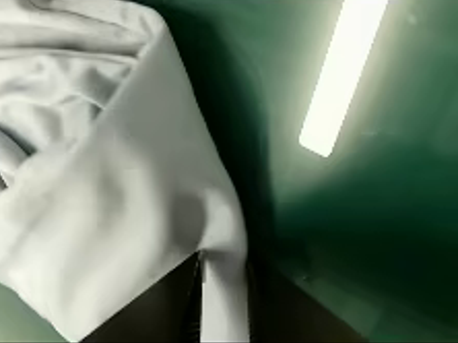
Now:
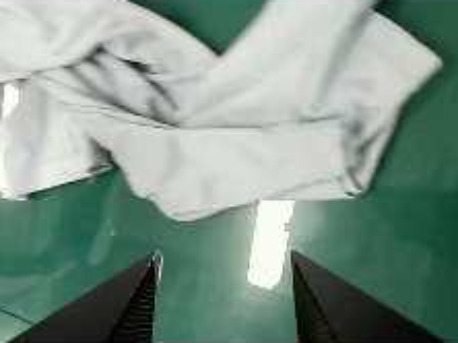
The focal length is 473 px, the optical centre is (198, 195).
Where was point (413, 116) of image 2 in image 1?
out of view
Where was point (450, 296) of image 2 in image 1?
out of view
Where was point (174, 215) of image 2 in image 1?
out of view
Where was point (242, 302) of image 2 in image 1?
out of view
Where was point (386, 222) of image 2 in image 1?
out of view
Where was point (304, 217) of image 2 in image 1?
out of view
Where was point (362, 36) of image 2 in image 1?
out of view
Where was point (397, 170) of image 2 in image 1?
out of view
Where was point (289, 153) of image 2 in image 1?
out of view
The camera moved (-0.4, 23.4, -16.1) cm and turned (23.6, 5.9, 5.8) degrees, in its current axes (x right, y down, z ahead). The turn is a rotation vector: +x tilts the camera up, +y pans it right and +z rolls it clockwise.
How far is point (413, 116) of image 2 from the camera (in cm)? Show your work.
Same point in image 1: out of view, so can't triangulate
Depth by eye ≈ 28.1 cm
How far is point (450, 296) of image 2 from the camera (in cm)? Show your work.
Same point in image 1: out of view, so can't triangulate
Depth by eye ≈ 28.1 cm
